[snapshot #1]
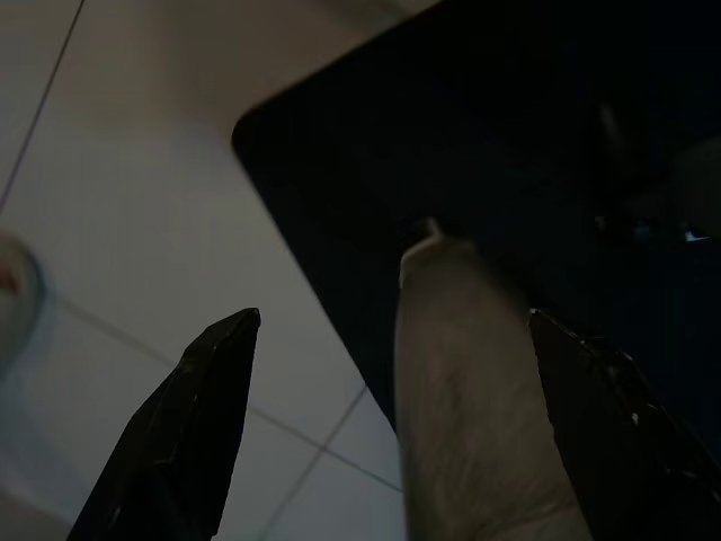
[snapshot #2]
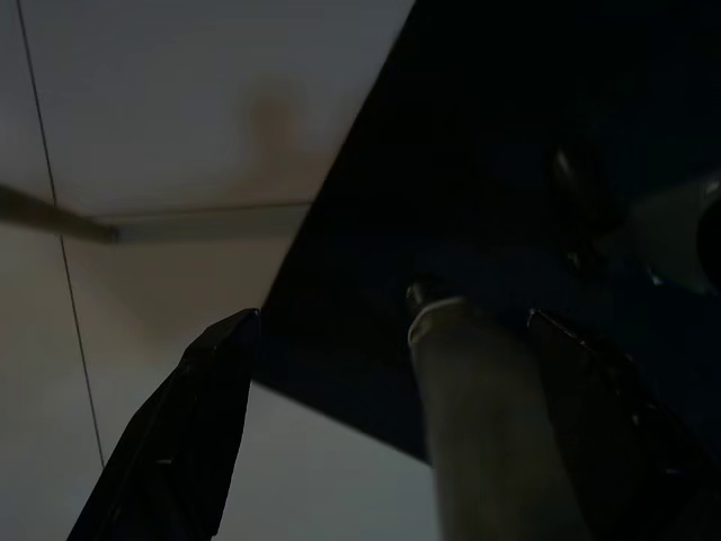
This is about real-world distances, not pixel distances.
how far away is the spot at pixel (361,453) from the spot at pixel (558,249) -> 40.6 centimeters
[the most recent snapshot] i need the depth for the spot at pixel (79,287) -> 64.3 centimeters
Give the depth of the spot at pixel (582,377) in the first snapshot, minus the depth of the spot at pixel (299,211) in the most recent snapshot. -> -54.7 centimeters
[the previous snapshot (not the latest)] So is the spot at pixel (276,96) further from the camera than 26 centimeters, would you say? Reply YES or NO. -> YES
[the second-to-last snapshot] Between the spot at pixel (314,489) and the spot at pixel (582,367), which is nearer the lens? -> The spot at pixel (582,367)
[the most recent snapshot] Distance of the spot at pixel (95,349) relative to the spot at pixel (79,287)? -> 9.2 centimeters
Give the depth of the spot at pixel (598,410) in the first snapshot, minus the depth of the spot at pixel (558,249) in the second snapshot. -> -53.5 centimeters
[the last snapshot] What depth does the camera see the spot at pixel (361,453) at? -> 68.3 centimeters
